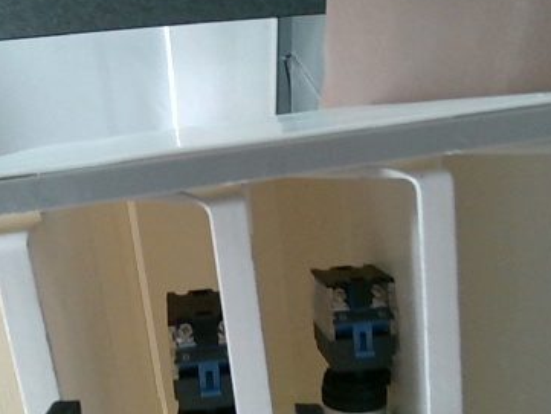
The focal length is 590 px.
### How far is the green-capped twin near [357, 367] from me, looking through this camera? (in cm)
25.7

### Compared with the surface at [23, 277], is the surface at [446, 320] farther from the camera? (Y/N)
Y

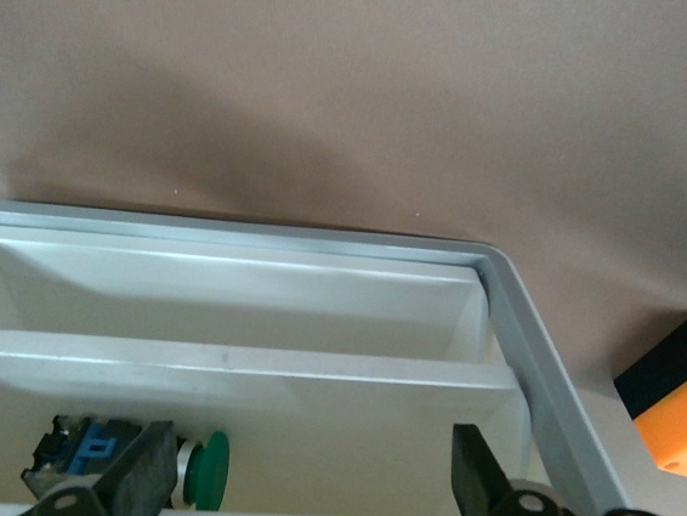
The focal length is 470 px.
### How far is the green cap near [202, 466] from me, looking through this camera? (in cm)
19.8

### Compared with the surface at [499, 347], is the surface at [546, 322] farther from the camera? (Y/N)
Y

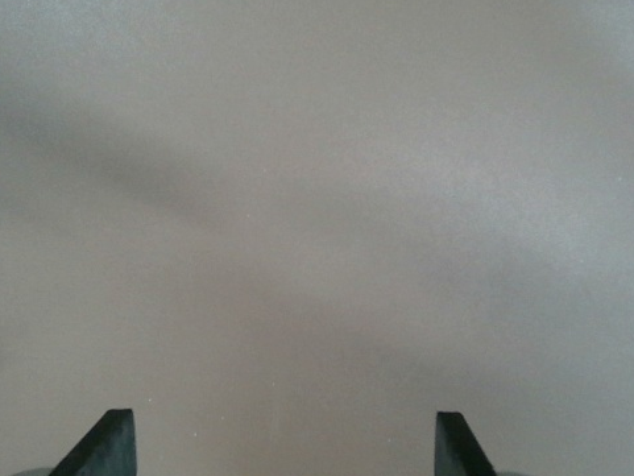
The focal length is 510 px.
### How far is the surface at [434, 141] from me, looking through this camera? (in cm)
33.6

